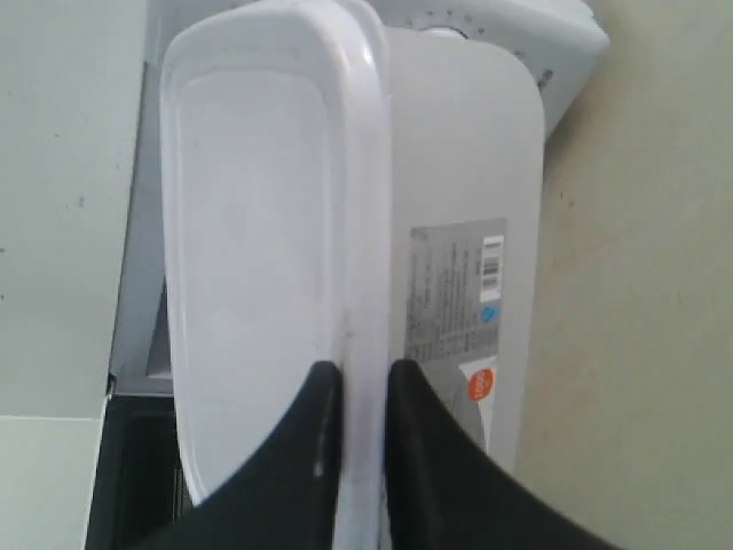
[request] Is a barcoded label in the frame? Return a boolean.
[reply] True
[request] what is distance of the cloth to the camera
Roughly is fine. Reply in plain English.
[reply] I don't see any cloth in this image.
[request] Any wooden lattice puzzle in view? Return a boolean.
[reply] False
